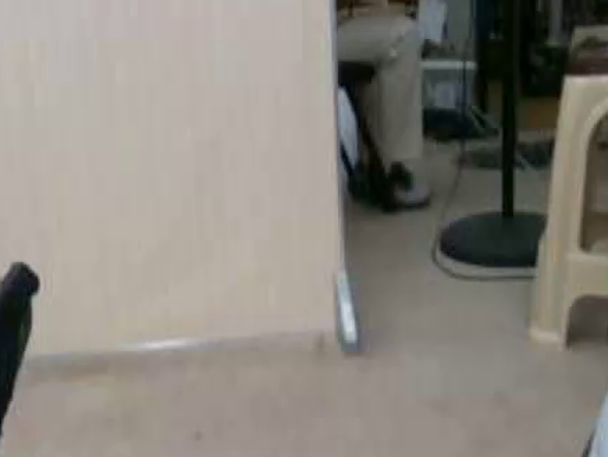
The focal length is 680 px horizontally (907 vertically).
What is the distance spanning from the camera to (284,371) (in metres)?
1.356

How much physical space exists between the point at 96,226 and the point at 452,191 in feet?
4.890

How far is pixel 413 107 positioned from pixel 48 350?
133.6 cm

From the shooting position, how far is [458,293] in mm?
1685

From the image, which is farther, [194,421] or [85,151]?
[85,151]

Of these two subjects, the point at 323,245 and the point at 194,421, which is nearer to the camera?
the point at 194,421

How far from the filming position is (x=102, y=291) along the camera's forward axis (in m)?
1.488

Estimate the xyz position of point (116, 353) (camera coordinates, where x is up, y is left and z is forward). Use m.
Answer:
(-0.211, 0.424, 1.497)

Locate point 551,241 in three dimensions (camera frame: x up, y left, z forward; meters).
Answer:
(-0.023, -0.501, 1.397)

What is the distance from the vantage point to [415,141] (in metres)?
2.337

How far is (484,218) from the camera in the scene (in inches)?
81.38

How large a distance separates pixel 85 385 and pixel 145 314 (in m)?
0.193

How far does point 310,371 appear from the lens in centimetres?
134.9

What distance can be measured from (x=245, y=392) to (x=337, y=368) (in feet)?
0.630

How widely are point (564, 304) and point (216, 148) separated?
757mm

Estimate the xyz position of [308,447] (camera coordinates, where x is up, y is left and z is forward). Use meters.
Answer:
(-0.274, -0.007, 1.109)

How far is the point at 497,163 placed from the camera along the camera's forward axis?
292.8cm

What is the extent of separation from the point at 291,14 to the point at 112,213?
496 millimetres

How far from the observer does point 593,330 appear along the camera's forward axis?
1.436 meters

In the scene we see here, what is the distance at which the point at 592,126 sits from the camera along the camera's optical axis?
4.341 feet
